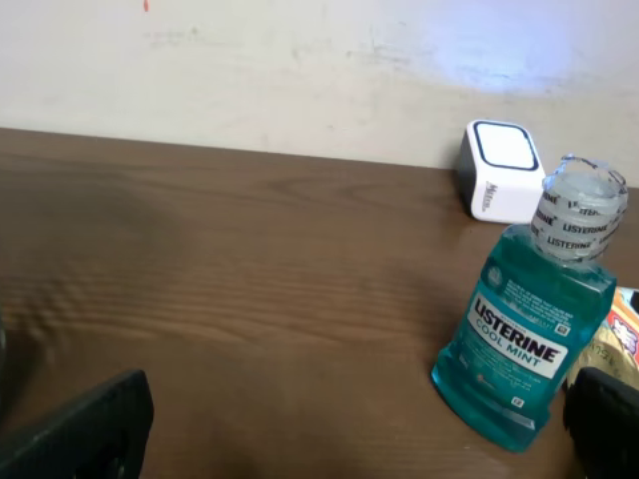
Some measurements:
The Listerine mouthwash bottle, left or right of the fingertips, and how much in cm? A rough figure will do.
9 cm right
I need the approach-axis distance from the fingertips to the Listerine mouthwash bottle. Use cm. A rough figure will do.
11 cm
